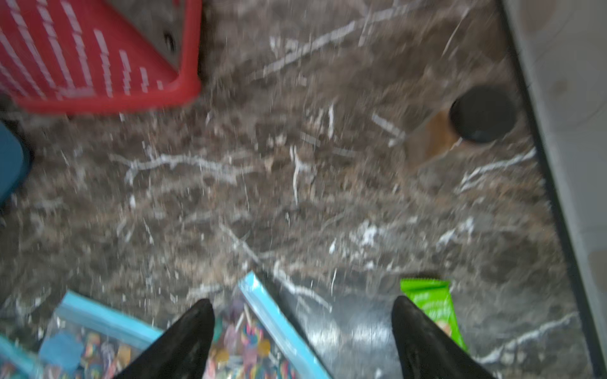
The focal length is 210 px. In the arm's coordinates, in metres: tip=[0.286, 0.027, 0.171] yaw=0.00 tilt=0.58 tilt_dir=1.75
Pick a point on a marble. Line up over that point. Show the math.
Marble: at (154, 204)
Where the gripper would land: (318, 247)
Gap right in the image ≈ -0.223 m
Gap up in the image ≈ 0.049 m
Image right, in the arm's axes = (cos(yaw), sin(yaw)) = (cos(0.00), sin(0.00)) = (1.000, 0.000)
Image up, in the arm's axes = (-sin(yaw), cos(yaw)) = (0.000, 1.000)
Move = gap right × image right + gap up × image up = -0.223 × (1.000, 0.000) + 0.049 × (0.000, 1.000) = (-0.223, 0.049) m
Goal = tip + move = (0.286, 0.027) + (-0.223, 0.049) = (0.063, 0.076) m
Distance to move = √((-0.223)² + 0.049²) = 0.228 m
Lined up to begin with (within 0.02 m)? 0.228 ≥ 0.02, so no
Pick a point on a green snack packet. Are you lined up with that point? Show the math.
Green snack packet: at (428, 294)
Where the gripper would land: (318, 247)
Gap right in the image ≈ 0.119 m
Gap up in the image ≈ -0.040 m
Image right, in the arm's axes = (cos(yaw), sin(yaw)) = (cos(0.00), sin(0.00)) = (1.000, 0.000)
Image up, in the arm's axes = (-sin(yaw), cos(yaw)) = (0.000, 1.000)
Move = gap right × image right + gap up × image up = 0.119 × (1.000, 0.000) + (-0.040) × (0.000, 1.000) = (0.119, -0.040) m
Goal = tip + move = (0.286, 0.027) + (0.119, -0.040) = (0.405, -0.013) m
Distance to move = √(0.119² + (-0.040)²) = 0.126 m
Lined up (within 0.02 m)? 0.126 ≥ 0.02, so no
